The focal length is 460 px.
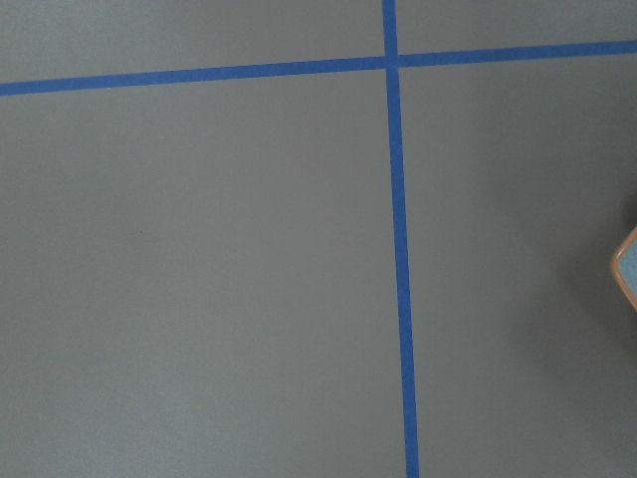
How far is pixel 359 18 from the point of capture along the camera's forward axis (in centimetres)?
36.2

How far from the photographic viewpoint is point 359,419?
366 mm

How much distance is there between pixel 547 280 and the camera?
35.7 cm

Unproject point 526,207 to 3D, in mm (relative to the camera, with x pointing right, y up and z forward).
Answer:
(160, 26, 357)

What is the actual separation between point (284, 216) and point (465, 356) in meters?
0.18

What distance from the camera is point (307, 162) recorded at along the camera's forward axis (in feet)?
1.20

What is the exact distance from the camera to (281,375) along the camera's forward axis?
0.37m

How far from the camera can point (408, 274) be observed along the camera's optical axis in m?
0.36

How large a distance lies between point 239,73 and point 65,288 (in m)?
0.22

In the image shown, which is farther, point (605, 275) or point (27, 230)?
point (27, 230)

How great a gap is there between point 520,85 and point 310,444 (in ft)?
1.07

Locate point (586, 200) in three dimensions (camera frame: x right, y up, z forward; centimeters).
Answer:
(20.6, 3.1, 35.5)

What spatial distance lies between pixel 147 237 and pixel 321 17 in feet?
0.73

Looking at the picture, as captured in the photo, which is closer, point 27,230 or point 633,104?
point 633,104

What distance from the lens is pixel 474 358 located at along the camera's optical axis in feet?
1.19

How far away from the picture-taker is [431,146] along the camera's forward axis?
0.36 meters

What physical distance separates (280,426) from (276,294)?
106 mm

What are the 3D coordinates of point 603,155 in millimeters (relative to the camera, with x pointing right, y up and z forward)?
(219, 65, 354)

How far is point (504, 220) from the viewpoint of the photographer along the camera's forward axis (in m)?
0.36

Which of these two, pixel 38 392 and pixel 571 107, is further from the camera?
pixel 38 392

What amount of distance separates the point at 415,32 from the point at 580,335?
0.878ft
